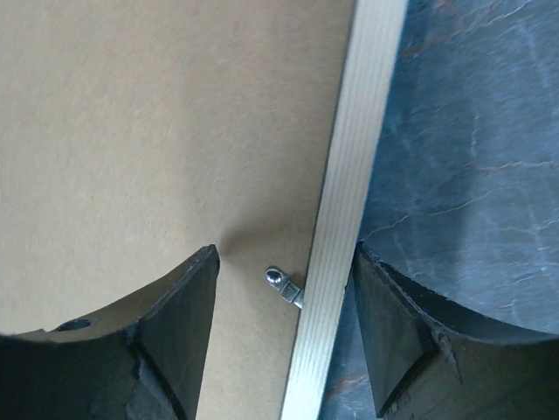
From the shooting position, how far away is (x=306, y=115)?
13.8 centimetres

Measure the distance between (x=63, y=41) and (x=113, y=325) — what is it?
5.46 inches

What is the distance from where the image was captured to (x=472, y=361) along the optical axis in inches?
2.03

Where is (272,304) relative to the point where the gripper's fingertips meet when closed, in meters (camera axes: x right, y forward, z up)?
(-0.005, 0.011, -0.022)

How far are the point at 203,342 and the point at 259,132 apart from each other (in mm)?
77

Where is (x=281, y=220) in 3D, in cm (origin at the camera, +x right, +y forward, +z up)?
(0.1, 15.0, -0.4)

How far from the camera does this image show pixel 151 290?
0.097 m

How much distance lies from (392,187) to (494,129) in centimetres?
4.0

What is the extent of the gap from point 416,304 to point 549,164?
0.082 meters

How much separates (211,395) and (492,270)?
139 mm

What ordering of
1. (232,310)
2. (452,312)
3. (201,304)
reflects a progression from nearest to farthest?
1. (452,312)
2. (201,304)
3. (232,310)

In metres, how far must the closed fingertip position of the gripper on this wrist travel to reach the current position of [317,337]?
0.037

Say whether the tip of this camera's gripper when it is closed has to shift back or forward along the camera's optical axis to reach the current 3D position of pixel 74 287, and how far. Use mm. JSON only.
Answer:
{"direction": "forward", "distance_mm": 41}

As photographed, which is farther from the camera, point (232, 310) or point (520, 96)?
point (232, 310)

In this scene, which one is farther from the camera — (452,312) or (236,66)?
(236,66)

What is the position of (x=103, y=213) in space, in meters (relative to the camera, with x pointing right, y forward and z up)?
(-0.080, 0.174, -0.001)

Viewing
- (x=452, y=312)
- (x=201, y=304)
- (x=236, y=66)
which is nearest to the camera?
(x=452, y=312)

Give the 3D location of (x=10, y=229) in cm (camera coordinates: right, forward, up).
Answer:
(-13.5, 19.2, -1.0)

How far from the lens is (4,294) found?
0.207 meters

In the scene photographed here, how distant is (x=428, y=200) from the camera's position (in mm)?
140

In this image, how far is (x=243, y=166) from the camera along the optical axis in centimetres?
15.0

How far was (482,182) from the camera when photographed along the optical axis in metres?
0.133

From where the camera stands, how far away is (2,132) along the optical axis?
179mm

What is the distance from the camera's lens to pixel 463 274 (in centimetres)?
14.3

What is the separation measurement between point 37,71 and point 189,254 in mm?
103

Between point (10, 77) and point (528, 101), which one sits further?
point (10, 77)

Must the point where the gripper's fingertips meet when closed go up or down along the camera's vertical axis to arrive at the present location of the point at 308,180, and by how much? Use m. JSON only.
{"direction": "up", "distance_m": 0.028}
